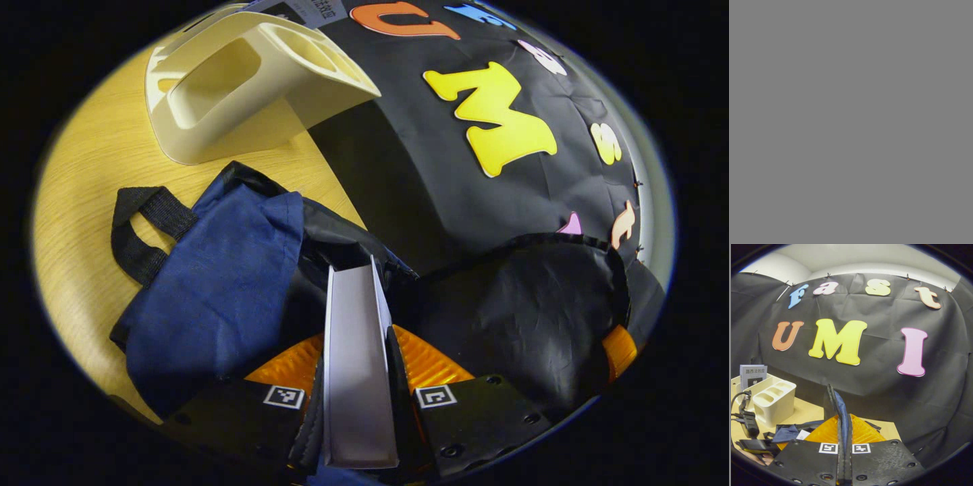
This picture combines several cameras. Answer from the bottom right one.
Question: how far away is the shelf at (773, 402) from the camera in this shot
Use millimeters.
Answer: About 314 mm

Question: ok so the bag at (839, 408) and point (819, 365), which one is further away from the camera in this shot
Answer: Point (819, 365)

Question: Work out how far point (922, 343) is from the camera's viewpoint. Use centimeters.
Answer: About 50.6 cm

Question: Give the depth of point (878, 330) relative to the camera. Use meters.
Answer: About 0.596 m

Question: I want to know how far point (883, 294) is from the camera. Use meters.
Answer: About 0.621 m

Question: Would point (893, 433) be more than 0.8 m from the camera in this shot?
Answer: No

